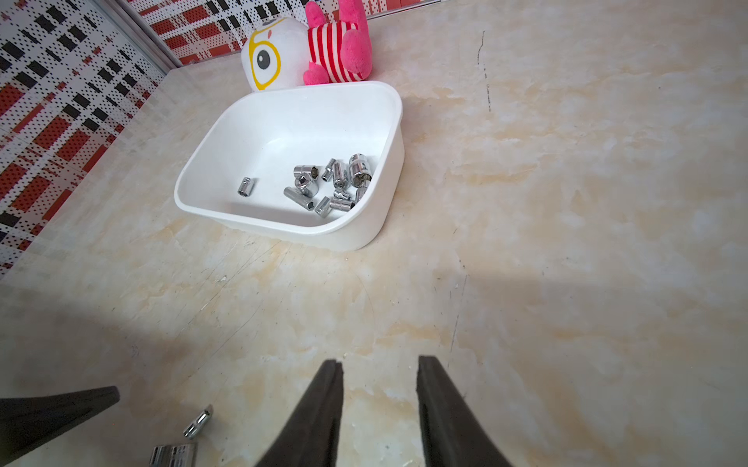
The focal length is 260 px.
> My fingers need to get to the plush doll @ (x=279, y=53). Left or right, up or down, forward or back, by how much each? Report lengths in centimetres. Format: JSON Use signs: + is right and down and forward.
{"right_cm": -13.1, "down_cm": -12.9, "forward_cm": 34.8}
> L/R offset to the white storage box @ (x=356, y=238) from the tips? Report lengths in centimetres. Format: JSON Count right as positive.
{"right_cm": -1.9}
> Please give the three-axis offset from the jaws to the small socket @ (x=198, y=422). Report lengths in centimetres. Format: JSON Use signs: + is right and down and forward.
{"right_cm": -15.3, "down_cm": 15.0, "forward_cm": 6.8}
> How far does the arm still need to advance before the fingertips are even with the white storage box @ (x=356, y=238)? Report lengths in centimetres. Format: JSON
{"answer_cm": 14.3}
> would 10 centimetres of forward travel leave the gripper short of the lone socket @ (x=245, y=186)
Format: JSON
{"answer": true}
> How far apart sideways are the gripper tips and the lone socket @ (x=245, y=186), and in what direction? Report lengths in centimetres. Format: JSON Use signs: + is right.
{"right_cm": -17.3}
